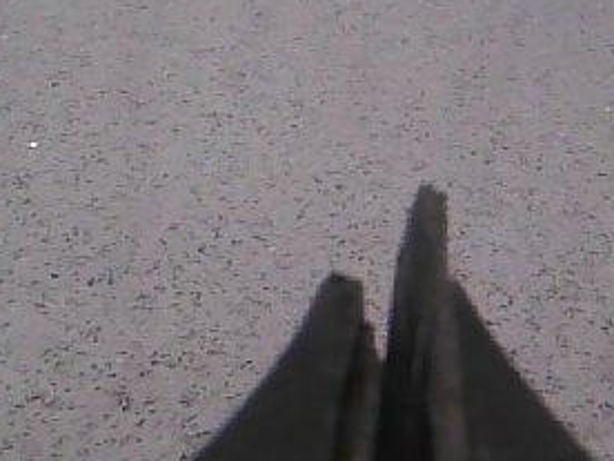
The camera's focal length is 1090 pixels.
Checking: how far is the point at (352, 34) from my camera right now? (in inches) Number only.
23.8

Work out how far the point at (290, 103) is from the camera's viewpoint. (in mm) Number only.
539

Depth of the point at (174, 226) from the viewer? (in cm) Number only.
45.3

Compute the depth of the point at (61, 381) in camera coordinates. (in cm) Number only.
38.2

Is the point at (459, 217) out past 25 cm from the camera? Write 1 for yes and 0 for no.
1

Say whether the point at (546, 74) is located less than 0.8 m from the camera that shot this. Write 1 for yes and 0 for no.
1

